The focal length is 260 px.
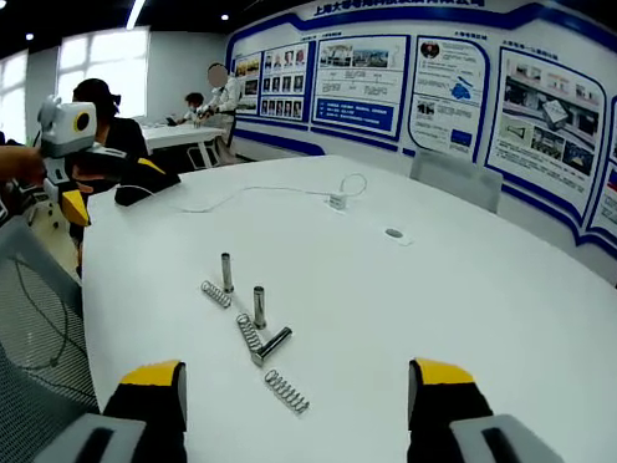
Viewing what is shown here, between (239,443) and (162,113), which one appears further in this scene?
(162,113)

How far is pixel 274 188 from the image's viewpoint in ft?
2.476

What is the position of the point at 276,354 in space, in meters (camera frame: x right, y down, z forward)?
(-0.034, 0.135, 0.265)

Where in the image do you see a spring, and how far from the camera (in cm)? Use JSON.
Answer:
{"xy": [287, 392], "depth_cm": 22.3}

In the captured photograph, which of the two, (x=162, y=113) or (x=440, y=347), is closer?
(x=440, y=347)

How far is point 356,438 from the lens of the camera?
0.592 feet

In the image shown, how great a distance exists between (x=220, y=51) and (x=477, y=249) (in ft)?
17.170

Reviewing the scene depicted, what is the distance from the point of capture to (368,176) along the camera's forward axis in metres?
1.017

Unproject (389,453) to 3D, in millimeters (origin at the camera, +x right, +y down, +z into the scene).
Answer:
(76, 198, 164)

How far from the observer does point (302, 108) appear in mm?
3052

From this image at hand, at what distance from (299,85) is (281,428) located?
3.452 m

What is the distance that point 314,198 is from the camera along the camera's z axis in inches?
28.15

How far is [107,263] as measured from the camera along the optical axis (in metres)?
0.359

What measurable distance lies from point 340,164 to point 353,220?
60.0cm

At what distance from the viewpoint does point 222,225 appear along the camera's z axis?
52.0 centimetres

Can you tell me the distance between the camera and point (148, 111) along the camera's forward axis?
352.4 centimetres

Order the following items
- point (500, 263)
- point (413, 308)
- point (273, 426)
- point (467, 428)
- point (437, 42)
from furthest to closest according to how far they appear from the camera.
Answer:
point (437, 42)
point (500, 263)
point (413, 308)
point (273, 426)
point (467, 428)

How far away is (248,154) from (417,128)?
3.061 m

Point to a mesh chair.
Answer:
(21,345)
